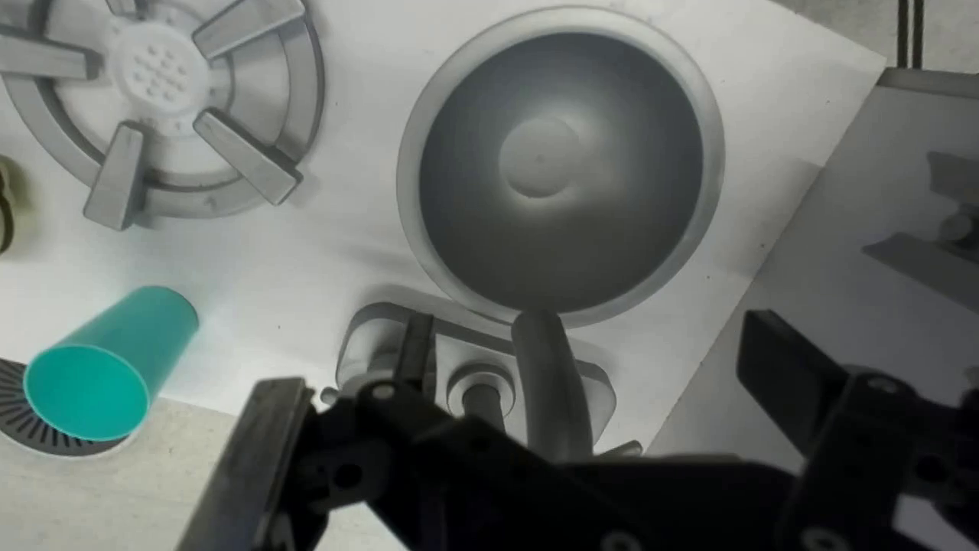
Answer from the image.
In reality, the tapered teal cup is 1.8 inches wide.
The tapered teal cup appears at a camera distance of 9.9 inches.
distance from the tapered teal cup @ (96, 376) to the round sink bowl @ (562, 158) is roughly 9.4 inches
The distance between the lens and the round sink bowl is 11.3 inches.
